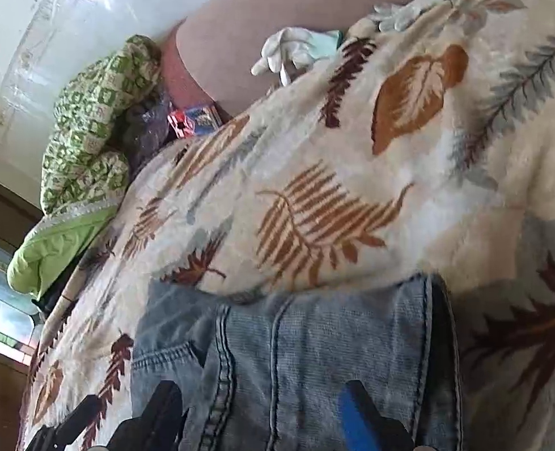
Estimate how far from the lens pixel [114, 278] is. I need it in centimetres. 53cm
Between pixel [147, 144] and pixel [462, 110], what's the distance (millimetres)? 673mm
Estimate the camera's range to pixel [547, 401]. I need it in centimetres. 11cm
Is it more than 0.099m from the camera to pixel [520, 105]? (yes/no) yes
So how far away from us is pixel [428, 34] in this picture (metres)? 0.37m
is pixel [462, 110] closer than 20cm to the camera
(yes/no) no
